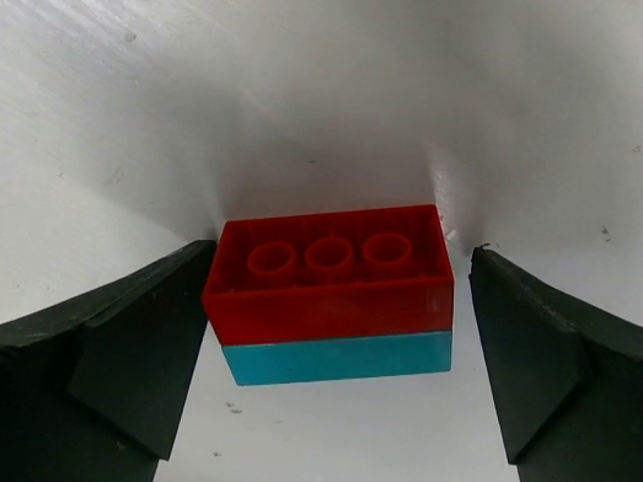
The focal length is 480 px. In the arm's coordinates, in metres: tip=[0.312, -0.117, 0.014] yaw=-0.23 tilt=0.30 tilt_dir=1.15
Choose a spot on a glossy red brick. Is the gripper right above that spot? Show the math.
Glossy red brick: pixel (331, 284)
Spot straight below the gripper: (340, 256)
Gap right in the picture ≈ -0.002 m
Gap up in the picture ≈ 0.010 m (measured in the arm's xy plane; from this camera angle, the point appears below the landing spot)
Picture right, in the arm's axes = (cos(yaw), sin(yaw)) = (cos(-0.23), sin(-0.23)) = (0.974, -0.228)
Picture up, in the arm's axes = (-sin(yaw), cos(yaw)) = (0.228, 0.974)
Move = gap right × picture right + gap up × picture up = -0.002 × (0.974, -0.228) + 0.010 × (0.228, 0.974) = (0.000, 0.010) m
Goal = tip + move = (0.312, -0.117) + (0.000, 0.010) = (0.312, -0.107) m
Distance to move = √(0.000² + 0.010²) = 0.010 m
Lined up (within 0.02 m)? 0.010 < 0.02, so yes
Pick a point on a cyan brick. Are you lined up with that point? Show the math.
Cyan brick: pixel (337, 358)
Spot straight below the gripper: (340, 256)
Gap right in the picture ≈ -0.002 m
Gap up in the picture ≈ -0.015 m
Picture right, in the arm's axes = (cos(yaw), sin(yaw)) = (cos(-0.23), sin(-0.23)) = (0.974, -0.228)
Picture up, in the arm's axes = (-sin(yaw), cos(yaw)) = (0.228, 0.974)
Move = gap right × picture right + gap up × picture up = -0.002 × (0.974, -0.228) + (-0.015) × (0.228, 0.974) = (-0.005, -0.014) m
Goal = tip + move = (0.312, -0.117) + (-0.005, -0.014) = (0.307, -0.131) m
Distance to move = √((-0.005)² + (-0.014)²) = 0.015 m
Lined up (within 0.02 m)? 0.015 < 0.02, so yes
